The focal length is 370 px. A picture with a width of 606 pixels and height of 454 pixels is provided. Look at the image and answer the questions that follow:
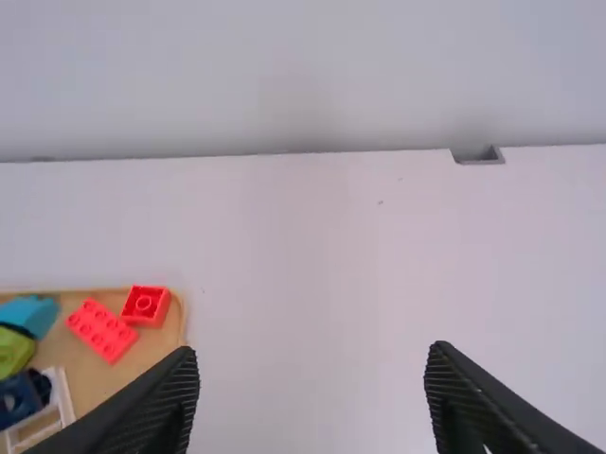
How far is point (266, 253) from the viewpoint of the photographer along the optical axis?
39.1cm

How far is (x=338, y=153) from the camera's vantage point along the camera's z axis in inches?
19.11

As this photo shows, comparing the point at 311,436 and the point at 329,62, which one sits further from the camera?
the point at 329,62

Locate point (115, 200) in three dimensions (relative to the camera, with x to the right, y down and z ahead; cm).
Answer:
(-23.1, -3.5, 43.2)

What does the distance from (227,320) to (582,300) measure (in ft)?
1.137

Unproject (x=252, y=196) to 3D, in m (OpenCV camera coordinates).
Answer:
(-0.070, -0.041, 0.438)

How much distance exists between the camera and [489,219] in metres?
0.420

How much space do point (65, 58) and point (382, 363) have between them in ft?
1.478

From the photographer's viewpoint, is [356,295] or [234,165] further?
[234,165]

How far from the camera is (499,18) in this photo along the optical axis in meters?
0.381

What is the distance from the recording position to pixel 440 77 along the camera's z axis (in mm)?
433

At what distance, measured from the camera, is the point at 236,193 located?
0.441 meters

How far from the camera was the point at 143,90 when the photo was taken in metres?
0.428

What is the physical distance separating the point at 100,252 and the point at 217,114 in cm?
21.0

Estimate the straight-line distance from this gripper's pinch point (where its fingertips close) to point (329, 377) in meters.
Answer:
0.240

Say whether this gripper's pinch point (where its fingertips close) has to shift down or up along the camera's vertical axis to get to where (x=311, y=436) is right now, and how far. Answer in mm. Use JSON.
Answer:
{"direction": "down", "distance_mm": 128}

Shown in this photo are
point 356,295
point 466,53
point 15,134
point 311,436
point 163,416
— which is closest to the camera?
point 163,416

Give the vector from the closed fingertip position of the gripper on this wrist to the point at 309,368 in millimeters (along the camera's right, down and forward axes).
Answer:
(-2, 85, 225)

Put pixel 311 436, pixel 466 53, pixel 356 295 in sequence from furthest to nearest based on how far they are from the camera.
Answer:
1. pixel 466 53
2. pixel 356 295
3. pixel 311 436

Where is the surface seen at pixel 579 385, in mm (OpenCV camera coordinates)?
(230, 133, 313)

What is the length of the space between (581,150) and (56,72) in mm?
657

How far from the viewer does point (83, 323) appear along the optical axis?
0.325m

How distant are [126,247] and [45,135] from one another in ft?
0.702

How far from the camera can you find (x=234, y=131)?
0.481 m

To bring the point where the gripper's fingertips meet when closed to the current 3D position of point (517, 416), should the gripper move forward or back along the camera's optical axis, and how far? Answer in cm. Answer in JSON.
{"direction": "back", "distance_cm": 3.6}

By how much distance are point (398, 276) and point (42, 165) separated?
0.460 m

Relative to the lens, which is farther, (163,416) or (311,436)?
(311,436)
